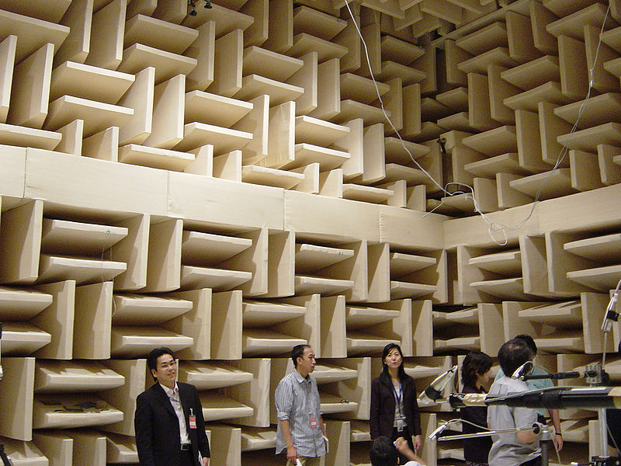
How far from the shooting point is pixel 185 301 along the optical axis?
4.68m

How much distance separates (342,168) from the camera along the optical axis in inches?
236

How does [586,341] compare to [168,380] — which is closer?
[168,380]

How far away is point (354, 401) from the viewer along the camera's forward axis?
5.55 metres

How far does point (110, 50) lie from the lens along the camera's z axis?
468 cm

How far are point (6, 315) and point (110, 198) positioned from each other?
37.3 inches

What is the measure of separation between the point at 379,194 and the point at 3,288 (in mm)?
3157

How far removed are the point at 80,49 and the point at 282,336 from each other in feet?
8.11

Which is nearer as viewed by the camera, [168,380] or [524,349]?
[524,349]

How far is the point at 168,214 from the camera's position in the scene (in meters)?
4.71

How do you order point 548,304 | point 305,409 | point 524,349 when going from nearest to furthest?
point 524,349 < point 305,409 < point 548,304

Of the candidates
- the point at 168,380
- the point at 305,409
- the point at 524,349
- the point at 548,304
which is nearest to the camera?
the point at 524,349

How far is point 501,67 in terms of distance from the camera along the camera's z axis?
248 inches

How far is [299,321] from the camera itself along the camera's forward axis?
5332 mm

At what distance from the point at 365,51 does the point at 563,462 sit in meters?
3.88

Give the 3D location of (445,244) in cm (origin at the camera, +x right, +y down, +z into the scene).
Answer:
(122, 10, 637)

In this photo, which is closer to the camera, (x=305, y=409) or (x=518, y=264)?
(x=305, y=409)

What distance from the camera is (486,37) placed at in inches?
250

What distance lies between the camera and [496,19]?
20.8ft

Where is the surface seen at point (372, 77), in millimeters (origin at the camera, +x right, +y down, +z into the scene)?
(564, -1423, 6418)

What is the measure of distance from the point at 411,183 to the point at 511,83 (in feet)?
4.25

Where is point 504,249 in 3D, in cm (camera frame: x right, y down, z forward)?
(170, 15, 614)

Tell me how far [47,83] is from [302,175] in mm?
1985
